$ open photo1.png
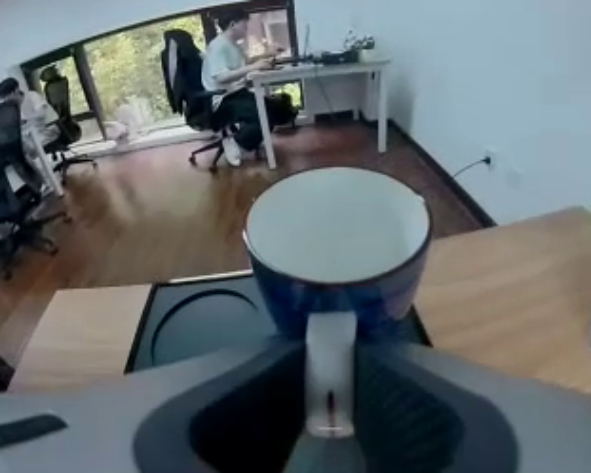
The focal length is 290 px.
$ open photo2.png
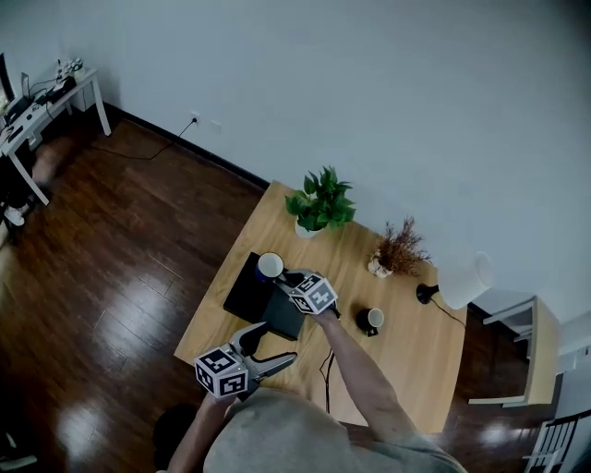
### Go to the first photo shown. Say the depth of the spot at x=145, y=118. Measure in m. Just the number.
3.22

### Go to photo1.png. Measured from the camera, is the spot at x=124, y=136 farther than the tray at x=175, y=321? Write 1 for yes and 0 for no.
1

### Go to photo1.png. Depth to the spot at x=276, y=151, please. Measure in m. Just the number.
2.56

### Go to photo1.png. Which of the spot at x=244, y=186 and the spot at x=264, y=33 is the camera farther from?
spot at x=264, y=33

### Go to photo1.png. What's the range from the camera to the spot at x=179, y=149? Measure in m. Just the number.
2.99

